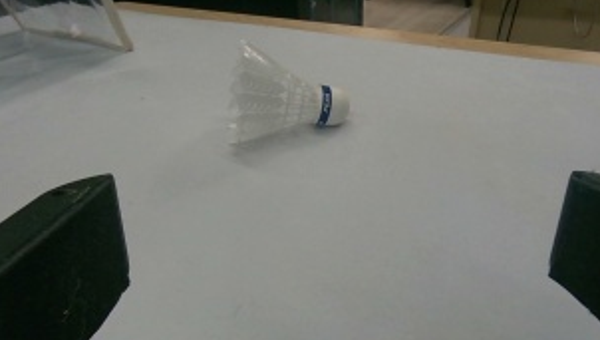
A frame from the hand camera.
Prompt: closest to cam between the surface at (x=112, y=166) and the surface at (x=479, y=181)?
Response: the surface at (x=479, y=181)

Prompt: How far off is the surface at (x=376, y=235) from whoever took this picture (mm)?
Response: 204 mm

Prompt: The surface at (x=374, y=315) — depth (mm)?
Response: 166 mm

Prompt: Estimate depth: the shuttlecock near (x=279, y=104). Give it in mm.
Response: 278 mm

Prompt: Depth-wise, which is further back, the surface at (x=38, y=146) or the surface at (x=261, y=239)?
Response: the surface at (x=38, y=146)

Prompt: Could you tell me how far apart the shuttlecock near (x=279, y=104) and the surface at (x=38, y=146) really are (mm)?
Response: 173 mm

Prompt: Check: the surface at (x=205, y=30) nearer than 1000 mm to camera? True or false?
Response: true

